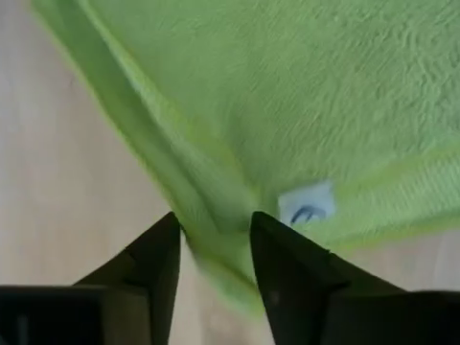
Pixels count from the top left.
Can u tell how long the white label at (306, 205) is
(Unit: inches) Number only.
0.9
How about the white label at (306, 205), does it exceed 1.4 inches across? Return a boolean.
False
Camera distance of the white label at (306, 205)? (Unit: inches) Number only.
5.1
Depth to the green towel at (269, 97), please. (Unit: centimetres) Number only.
12.6
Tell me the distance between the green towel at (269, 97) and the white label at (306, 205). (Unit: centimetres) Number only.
4.8
